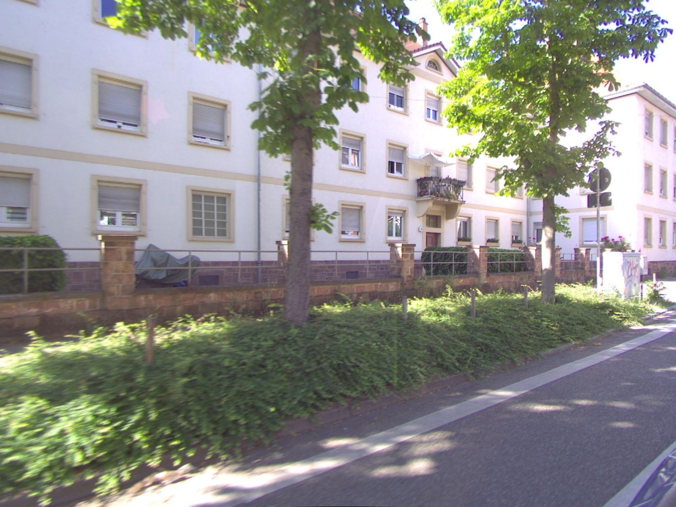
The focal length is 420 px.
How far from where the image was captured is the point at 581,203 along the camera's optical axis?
24.8m

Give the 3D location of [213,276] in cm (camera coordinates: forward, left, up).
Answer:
(1457, 430, -77)

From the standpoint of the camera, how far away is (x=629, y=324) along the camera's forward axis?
8.55m

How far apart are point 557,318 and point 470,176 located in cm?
1740

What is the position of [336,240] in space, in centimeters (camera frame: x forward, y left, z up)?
(1771, 6, 54)

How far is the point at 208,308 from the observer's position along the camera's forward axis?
327 inches

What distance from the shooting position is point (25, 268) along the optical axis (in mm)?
6822

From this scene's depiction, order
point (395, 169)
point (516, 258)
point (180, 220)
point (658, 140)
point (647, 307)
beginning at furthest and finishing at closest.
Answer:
point (658, 140) > point (395, 169) > point (516, 258) > point (180, 220) > point (647, 307)

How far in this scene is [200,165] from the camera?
1428 cm

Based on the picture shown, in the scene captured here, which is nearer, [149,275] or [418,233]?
[149,275]

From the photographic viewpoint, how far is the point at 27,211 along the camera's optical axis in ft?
38.3

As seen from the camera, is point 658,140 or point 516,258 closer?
point 516,258

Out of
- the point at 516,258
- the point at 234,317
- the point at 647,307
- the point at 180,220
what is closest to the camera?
the point at 234,317

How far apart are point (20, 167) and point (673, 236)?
33.1m

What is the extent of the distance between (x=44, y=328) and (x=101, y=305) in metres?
0.86

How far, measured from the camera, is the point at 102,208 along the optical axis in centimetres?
1271

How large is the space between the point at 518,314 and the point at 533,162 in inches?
139

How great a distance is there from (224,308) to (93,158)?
728cm

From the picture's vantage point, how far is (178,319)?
797 cm

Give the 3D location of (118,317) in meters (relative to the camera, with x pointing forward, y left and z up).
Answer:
(7.37, 3.81, -1.07)

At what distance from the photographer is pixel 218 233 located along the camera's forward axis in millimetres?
14861

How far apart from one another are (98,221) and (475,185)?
1861cm

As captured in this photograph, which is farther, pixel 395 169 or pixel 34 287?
pixel 395 169
